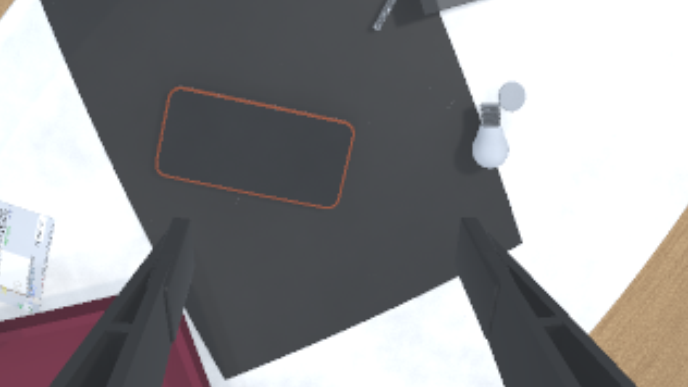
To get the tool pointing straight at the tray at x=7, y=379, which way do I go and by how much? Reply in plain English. Jog 26.2 cm left and 25.9 cm down.
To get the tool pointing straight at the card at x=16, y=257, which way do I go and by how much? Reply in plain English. Jog 23.6 cm left and 14.9 cm down.
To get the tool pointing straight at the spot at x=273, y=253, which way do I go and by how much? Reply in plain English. Jog 2.7 cm left and 14.9 cm down.
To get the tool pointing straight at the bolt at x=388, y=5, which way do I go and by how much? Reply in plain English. Jog 6.1 cm right and 3.5 cm up.
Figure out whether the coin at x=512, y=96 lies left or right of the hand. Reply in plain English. Right, no doubt.
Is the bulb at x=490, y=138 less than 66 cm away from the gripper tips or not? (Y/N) Y
